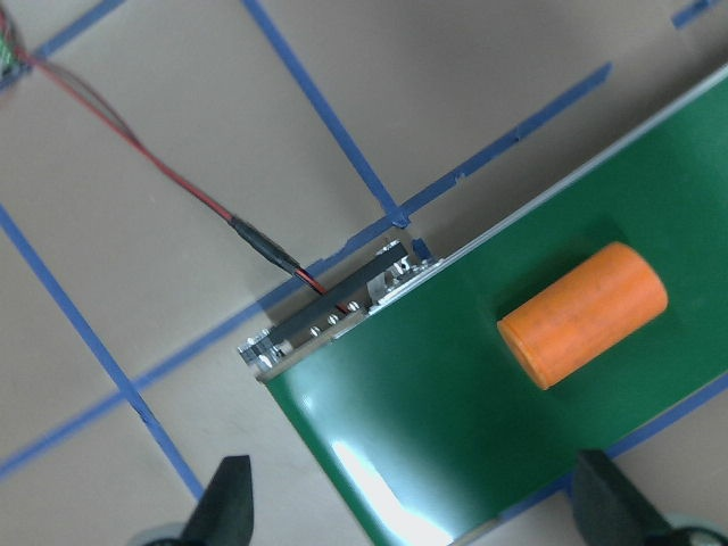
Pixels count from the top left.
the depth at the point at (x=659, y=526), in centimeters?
11.0 centimeters

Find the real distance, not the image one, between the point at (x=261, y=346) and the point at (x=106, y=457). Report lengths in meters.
0.158 meters

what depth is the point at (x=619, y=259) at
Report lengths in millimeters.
306 millimeters

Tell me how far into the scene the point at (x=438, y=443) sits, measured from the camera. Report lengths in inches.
13.3 inches

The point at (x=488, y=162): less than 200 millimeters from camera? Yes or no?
No

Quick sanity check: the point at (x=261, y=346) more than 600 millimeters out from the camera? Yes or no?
No

